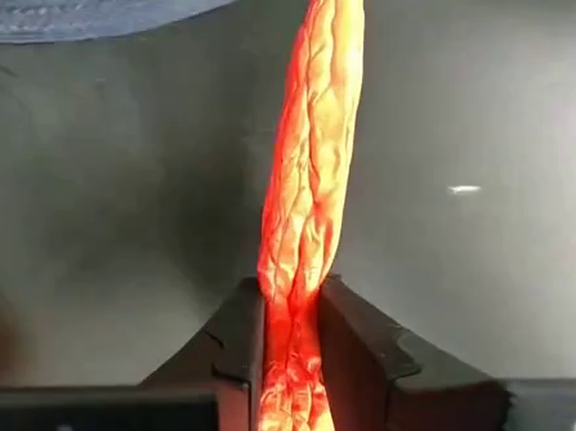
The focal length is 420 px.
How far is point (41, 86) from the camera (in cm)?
14.9
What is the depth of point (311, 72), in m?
0.105
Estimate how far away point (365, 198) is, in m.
0.177
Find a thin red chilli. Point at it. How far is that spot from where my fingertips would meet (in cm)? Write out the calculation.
Where the fingertips would meet: at (296, 299), depth ≈ 10.9 cm
Thin red chilli: at (307, 220), depth ≈ 10.0 cm
Forward = object depth - fingertip depth = 10.0 - 10.9 = -0.9 cm
Right of the fingertips ≈ 0.2 cm
Down from the fingertips ≈ -2.0 cm
Straight-line distance = sqrt(forward^2 + right^2 + down^2) = sqrt((-0.9)^2 + 0.2^2 + (-2.0)^2) = 2.2 cm
